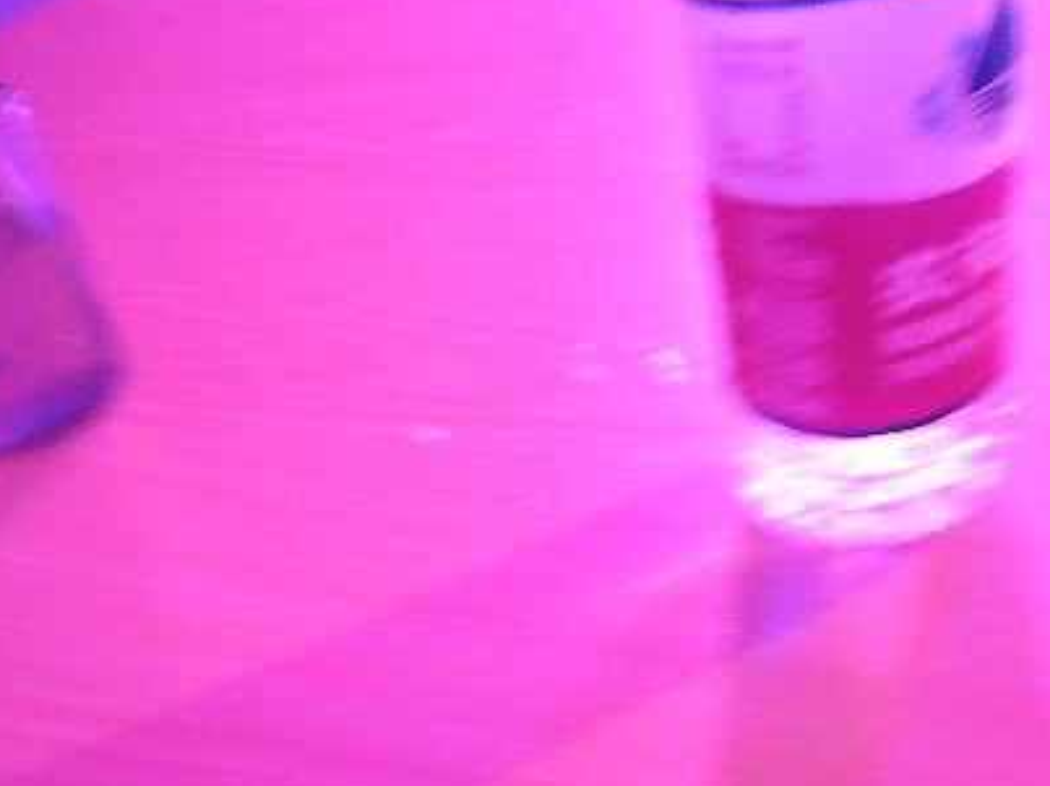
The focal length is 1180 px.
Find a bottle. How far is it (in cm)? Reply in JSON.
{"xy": [858, 50], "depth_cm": 20.4}
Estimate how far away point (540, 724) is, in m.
0.261
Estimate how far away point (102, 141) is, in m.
0.635
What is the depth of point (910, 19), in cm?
20.1
